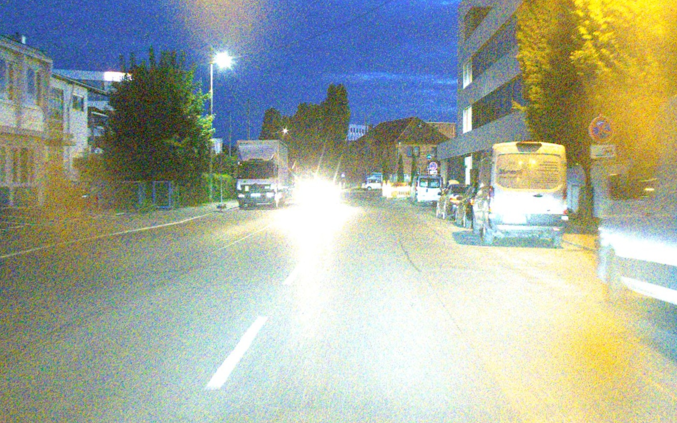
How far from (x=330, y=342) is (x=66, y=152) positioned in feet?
187

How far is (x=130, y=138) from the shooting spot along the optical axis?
163 ft

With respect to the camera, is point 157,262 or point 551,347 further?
point 157,262

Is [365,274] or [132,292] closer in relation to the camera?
[132,292]

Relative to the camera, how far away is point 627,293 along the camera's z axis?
1045cm

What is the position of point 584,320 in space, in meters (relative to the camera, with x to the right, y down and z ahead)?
(2.77, 1.17, 9.03)

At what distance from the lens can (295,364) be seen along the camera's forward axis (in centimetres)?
684

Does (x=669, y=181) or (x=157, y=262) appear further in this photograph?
(x=157, y=262)

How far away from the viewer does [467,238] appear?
22.4 meters

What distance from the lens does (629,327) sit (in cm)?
867

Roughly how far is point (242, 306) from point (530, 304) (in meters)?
3.62

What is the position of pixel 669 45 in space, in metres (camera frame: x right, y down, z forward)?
(6.15, -2.94, 14.66)

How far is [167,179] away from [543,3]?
25916 millimetres

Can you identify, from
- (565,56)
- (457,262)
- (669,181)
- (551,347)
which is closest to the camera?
(551,347)

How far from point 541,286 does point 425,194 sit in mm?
40290

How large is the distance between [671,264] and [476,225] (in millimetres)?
15829

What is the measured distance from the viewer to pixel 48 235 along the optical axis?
926 inches

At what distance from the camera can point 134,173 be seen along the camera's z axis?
46.7 m

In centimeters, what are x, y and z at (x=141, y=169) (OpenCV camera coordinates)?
(-1122, -233, 4721)

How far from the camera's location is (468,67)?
62.9 meters

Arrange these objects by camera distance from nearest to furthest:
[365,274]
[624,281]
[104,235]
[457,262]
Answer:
[624,281] → [365,274] → [457,262] → [104,235]

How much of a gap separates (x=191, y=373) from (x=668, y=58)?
12.5 m

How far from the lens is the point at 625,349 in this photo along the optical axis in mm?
7398
